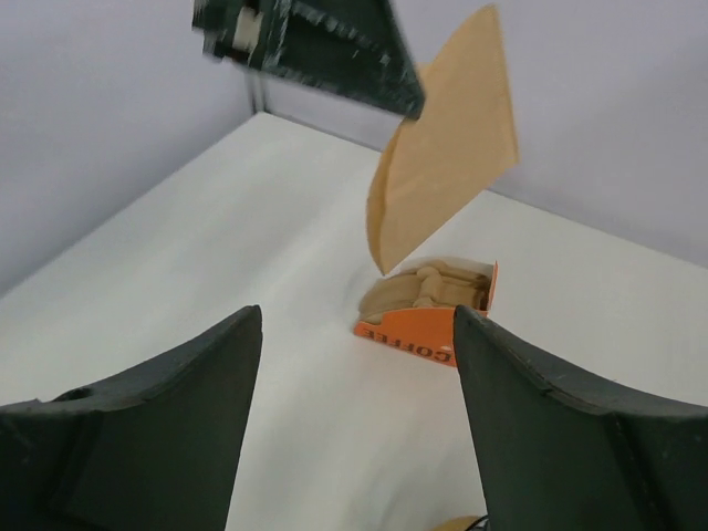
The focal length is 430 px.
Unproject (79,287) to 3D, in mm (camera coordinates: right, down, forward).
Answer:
(-344, 23, 526)

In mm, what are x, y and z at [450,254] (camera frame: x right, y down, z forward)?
(125, -19, 590)

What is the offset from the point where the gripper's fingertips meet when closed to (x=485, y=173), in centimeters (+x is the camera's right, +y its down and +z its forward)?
(7.1, -6.9, 8.8)

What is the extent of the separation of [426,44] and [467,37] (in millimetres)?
467

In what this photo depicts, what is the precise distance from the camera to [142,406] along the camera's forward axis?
0.07 metres

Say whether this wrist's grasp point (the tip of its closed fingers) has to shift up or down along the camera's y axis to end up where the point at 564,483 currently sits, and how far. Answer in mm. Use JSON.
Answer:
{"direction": "down", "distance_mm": 18}

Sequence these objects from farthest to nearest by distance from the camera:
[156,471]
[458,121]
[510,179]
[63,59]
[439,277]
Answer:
[510,179]
[63,59]
[439,277]
[458,121]
[156,471]

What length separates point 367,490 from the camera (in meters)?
0.39

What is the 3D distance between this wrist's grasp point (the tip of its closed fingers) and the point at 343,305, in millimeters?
379

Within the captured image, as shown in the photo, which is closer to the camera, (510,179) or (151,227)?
(151,227)

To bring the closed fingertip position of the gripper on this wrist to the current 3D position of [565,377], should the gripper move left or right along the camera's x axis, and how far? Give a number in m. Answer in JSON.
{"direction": "right", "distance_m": 0.042}

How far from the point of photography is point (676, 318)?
53.8 cm

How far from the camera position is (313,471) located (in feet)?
1.31

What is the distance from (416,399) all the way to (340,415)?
8.1 cm

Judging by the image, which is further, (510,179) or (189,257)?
(510,179)

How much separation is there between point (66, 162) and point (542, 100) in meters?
0.64

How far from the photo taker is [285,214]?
0.63 meters

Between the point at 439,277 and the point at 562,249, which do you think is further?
the point at 562,249

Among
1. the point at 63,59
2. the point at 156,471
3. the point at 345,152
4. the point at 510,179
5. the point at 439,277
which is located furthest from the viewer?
the point at 345,152

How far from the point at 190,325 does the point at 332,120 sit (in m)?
0.46

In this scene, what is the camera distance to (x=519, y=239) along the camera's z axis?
61.7cm

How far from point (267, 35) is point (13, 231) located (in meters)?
0.57

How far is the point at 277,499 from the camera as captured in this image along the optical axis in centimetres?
38.3

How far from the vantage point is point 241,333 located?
0.414 ft

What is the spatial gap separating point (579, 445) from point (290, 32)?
0.16 meters

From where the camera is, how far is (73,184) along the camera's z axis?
58.5 cm

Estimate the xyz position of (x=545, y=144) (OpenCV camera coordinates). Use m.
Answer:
(0.265, -0.176, 0.609)
